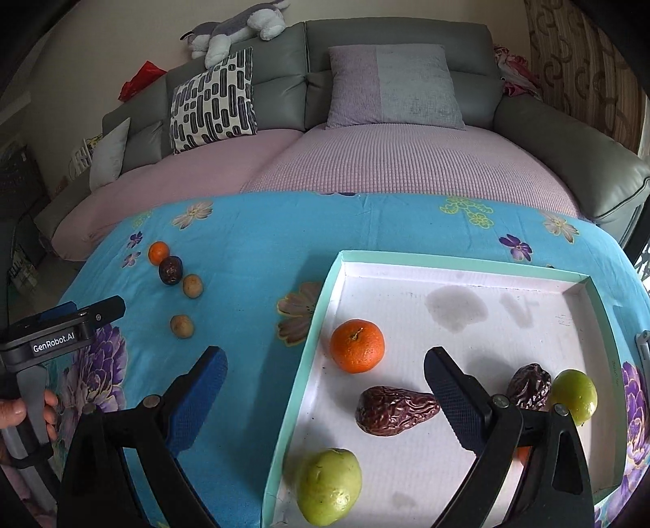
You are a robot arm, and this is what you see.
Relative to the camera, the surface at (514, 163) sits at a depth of 14.5 in.
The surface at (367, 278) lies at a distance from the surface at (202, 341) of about 6.7 in.
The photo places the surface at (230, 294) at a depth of 9.8 in.
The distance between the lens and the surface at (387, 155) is 16.6 in.
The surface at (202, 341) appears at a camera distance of 8.4 in.
